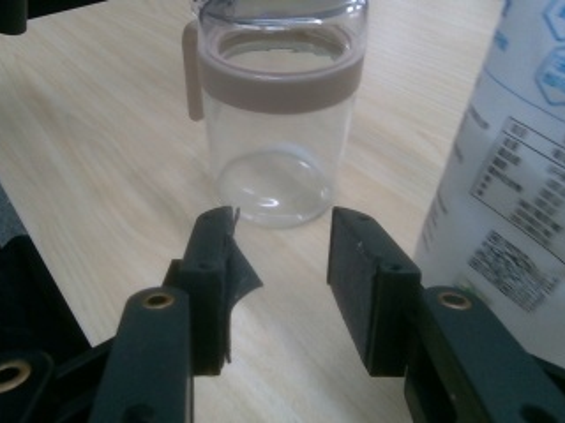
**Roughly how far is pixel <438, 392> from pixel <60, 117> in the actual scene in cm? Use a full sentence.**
Measured in 3D, the distance from pixel <438, 392> to pixel <60, 117> is 32.5 centimeters.

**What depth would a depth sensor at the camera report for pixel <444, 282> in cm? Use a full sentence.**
The distance from the camera to pixel <444, 282> is 13.8 centimeters.

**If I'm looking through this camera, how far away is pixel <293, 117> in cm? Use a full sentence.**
Looking through the camera, pixel <293, 117> is about 17.1 centimeters away.

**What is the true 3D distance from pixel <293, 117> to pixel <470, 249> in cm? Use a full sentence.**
Going straight from pixel <293, 117> to pixel <470, 249> covers 8.9 centimeters.

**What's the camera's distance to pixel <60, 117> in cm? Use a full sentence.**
Pixel <60, 117> sits 29.5 centimeters from the camera.

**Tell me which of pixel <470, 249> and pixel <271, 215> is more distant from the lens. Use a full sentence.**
Between pixel <271, 215> and pixel <470, 249>, the one that lies farther from the camera is pixel <271, 215>.

